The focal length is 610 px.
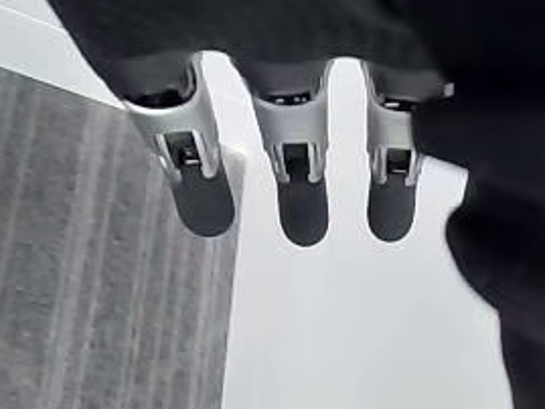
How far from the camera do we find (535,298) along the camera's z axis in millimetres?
55

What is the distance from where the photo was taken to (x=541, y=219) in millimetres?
56

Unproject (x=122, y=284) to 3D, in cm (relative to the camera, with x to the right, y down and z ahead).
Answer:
(-13.3, 7.6, 61.4)

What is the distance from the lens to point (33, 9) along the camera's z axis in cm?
56.7

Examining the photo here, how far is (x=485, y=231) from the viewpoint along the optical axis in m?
0.06

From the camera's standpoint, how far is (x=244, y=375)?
0.61 m

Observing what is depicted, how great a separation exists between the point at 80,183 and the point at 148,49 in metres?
0.55

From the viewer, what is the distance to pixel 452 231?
0.07 m

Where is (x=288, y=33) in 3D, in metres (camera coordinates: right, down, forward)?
(0.003, -0.022, 0.086)

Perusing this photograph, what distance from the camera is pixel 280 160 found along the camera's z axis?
0.587 ft

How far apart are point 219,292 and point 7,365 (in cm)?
18.8

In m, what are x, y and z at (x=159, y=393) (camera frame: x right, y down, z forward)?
(-0.102, 0.176, 0.597)

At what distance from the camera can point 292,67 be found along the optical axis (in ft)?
0.45

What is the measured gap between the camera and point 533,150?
5.2cm

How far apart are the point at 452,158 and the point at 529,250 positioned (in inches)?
0.53
